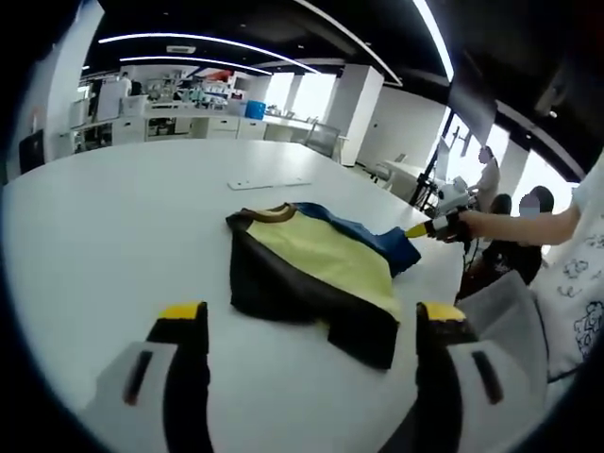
More than 0.9 m between the camera and the flat white strip near column 269, row 184? True or false?
False

What's the as-the-crow-flies distance from the flat white strip near column 269, row 184 to pixel column 346, row 142?
About 4.26 m

Is pixel column 420, row 195 nearer to the camera than pixel column 198, row 114, or the other way round?
Pixel column 420, row 195

i need the depth for pixel column 415, row 95
About 3.94 m

Tell me how far into the scene pixel column 346, row 142 sits, measured from the camera.
About 4.36 m

Which has the lower depth value, pixel column 340, row 265 or pixel column 244, row 103?
Pixel column 340, row 265

Estimate how far from the lens pixel column 233, row 240 is.
About 0.32 m

